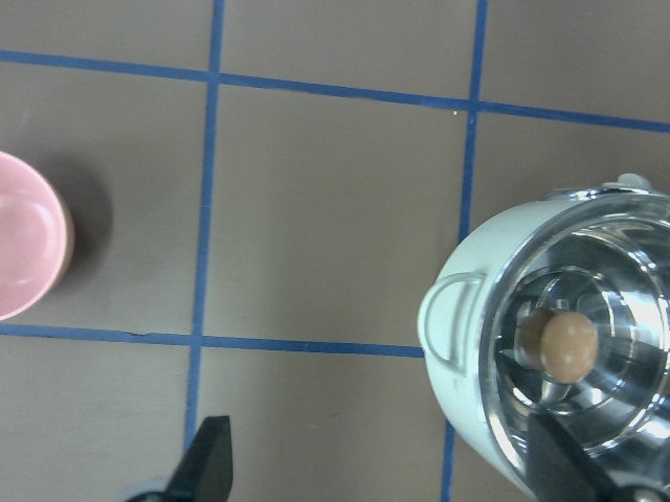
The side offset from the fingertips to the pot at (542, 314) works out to 16.2 centimeters right.
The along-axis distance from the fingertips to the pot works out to 25.0 centimeters.
